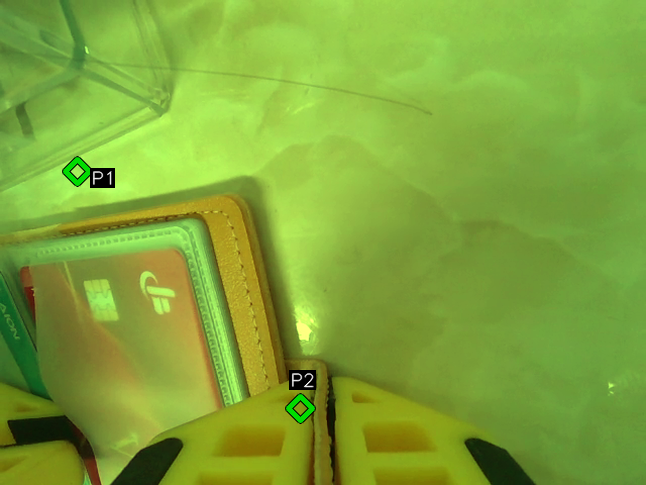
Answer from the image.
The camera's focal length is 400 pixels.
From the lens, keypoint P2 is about 0.074 meters away.
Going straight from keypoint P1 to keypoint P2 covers 0.085 meters.
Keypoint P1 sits 0.105 meters from the camera.
